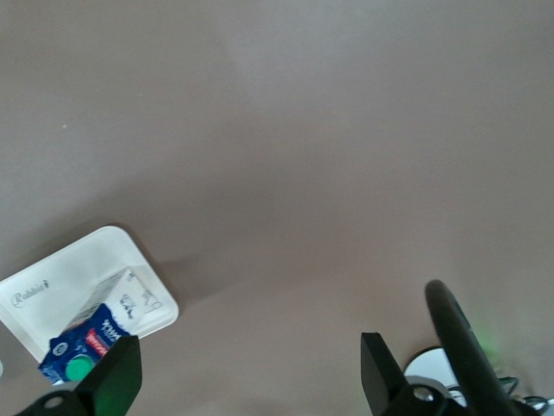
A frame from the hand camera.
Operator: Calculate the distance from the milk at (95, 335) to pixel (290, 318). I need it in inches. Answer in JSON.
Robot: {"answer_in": 13.4}
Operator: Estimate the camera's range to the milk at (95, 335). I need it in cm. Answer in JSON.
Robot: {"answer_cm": 52.0}
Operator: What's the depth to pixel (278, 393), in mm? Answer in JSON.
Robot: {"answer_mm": 774}
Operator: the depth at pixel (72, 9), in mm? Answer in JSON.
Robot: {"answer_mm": 533}
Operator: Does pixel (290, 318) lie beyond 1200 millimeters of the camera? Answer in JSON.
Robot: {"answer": false}
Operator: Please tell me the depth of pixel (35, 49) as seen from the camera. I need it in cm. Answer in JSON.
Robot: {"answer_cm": 55.0}
